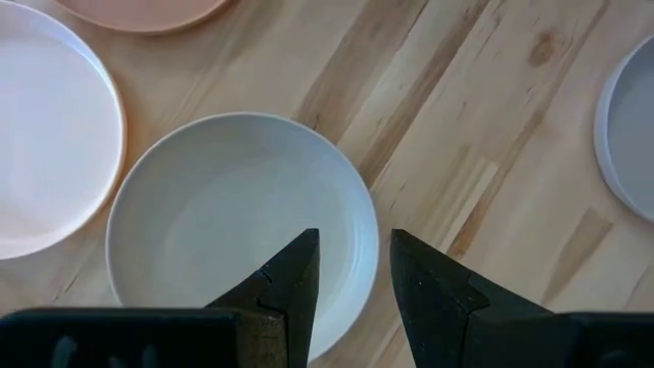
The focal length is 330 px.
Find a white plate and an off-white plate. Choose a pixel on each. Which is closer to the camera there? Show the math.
White plate: pixel (243, 180), depth ≈ 27.2 cm
Off-white plate: pixel (625, 105), depth ≈ 30.2 cm
Comparison: 27.2 < 30.2
Closer to the camera: white plate
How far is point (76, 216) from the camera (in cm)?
25.9
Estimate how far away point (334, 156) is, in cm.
26.3
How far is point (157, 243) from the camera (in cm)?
26.7
